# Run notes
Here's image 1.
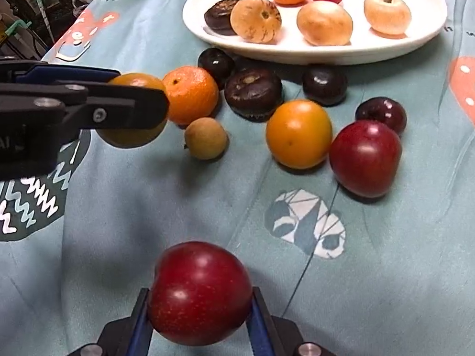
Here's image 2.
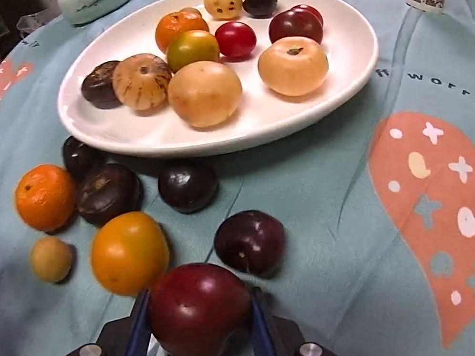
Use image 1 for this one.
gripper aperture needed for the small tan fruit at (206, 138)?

The small tan fruit at (206, 138): about 1.0 inches.

